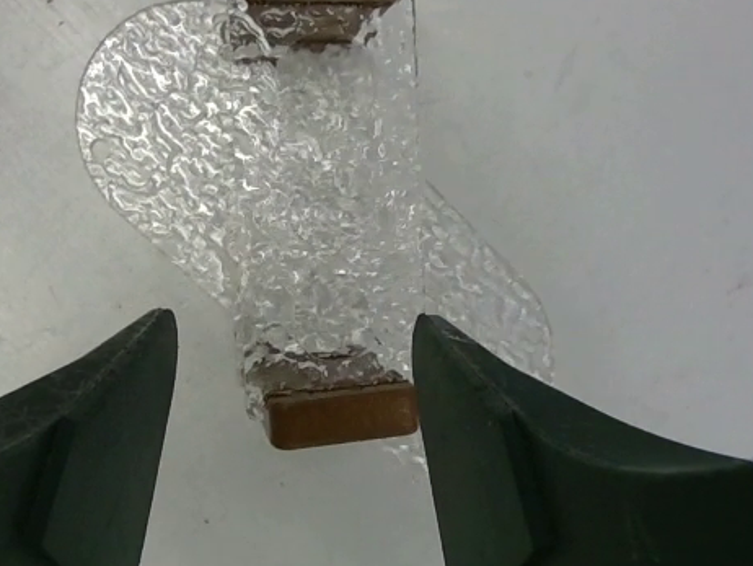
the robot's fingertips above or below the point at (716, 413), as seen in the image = above
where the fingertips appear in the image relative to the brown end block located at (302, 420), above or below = above
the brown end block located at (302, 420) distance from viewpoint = 0.24 meters
